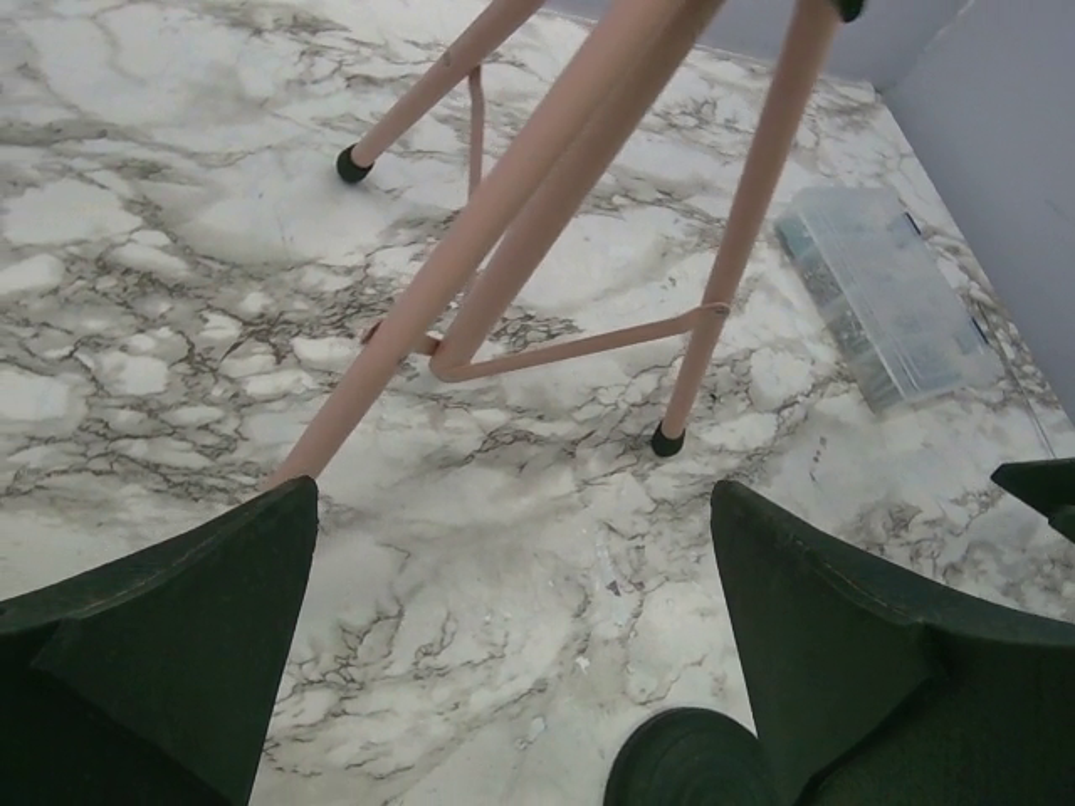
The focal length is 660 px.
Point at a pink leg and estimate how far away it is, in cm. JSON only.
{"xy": [629, 26], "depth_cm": 15.6}
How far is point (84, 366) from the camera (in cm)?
30.5
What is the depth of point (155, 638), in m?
0.086
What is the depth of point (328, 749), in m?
0.282
